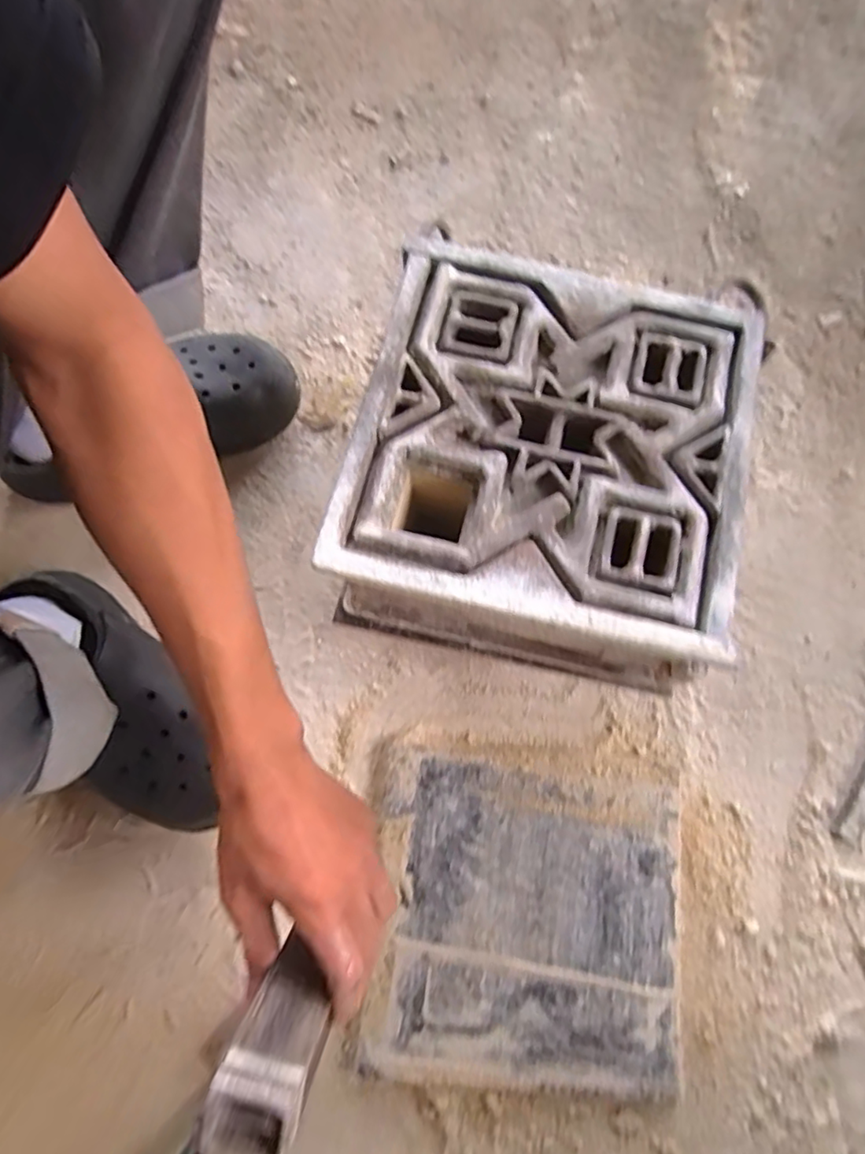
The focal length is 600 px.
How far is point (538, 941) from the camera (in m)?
0.488
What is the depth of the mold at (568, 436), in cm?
39.5
